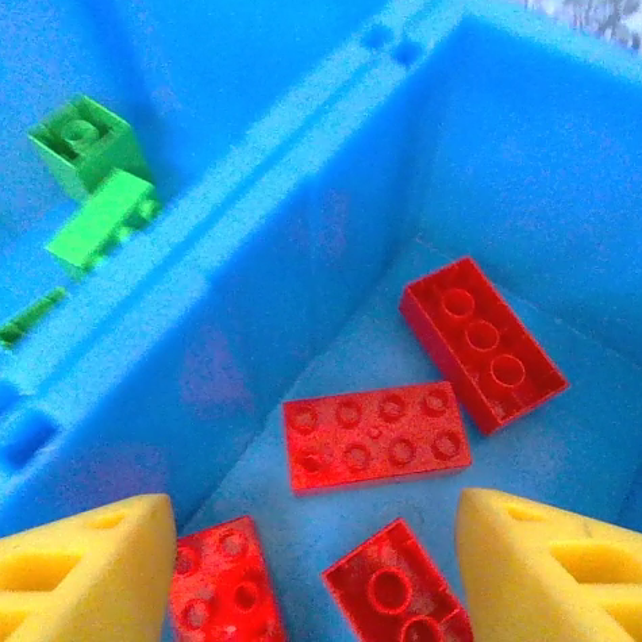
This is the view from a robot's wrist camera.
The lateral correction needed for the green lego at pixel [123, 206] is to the left.
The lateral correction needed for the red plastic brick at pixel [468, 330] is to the right.
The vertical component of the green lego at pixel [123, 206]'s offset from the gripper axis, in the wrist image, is 21 mm up.
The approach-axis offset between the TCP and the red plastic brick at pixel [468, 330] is 111 mm.
